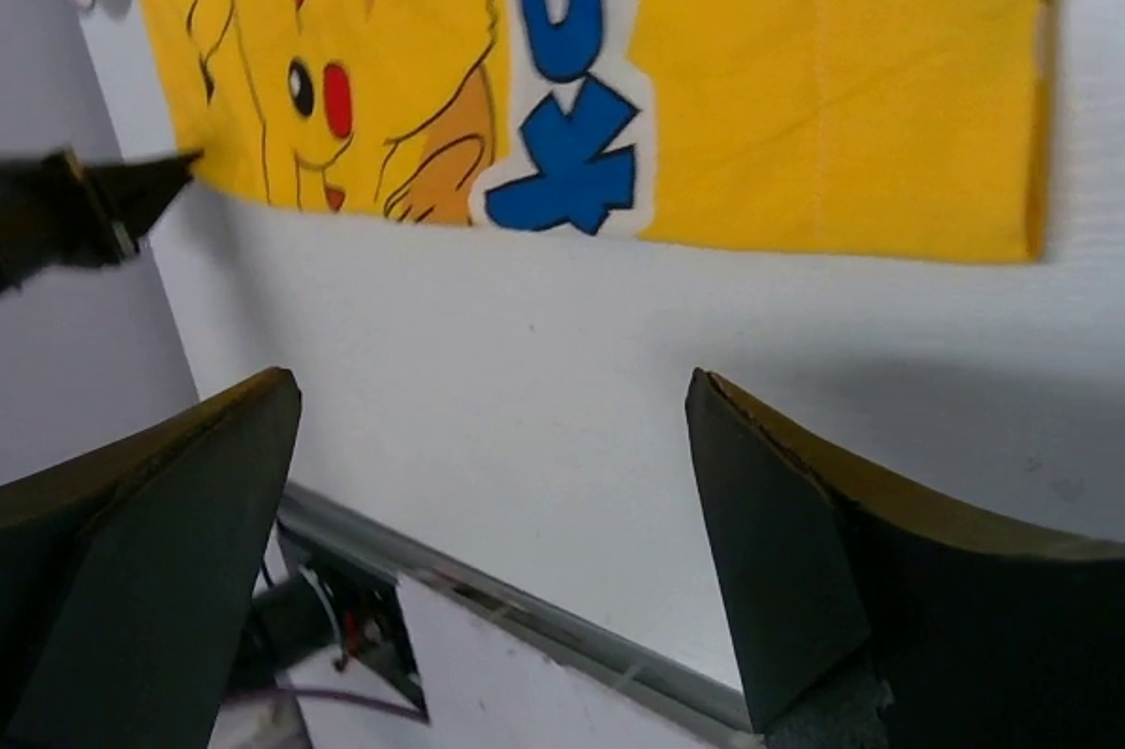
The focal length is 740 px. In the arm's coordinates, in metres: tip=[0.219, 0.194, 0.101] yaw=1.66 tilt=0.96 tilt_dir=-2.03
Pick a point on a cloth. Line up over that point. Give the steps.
Cloth: pixel (745, 47)
Where the gripper would land: (759, 278)
Offset right in the image ≈ -0.012 m
Offset up in the image ≈ 0.059 m
Image right, in the arm's axes = (cos(yaw), sin(yaw)) = (cos(1.66), sin(1.66)) = (-0.089, 0.996)
Image up, in the arm's axes = (-sin(yaw), cos(yaw)) = (-0.996, -0.089)
Move = offset right * image right + offset up * image up = -0.012 * (-0.089, 0.996) + 0.059 * (-0.996, -0.089) = (-0.058, -0.017) m
Goal = tip + move = (0.219, 0.194) + (-0.058, -0.017) = (0.161, 0.177) m
Length of the move = sqrt((-0.058)^2 + (-0.017)^2) = 0.060 m
Lined up before the move (within 0.02 m)? 0.060 >= 0.02, so no
